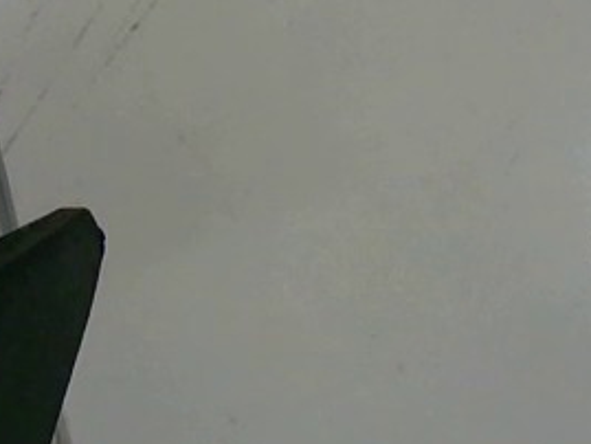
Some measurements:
the spot at pixel [532, 368] distance from lens ... 47.3 centimeters.
the spot at pixel [425, 121] z-depth ... 51.6 centimeters.
the spot at pixel [523, 78] z distance from camera ... 50.1 centimeters.
the spot at pixel [532, 368] to the spot at pixel [561, 238] dist ... 7.4 centimeters.
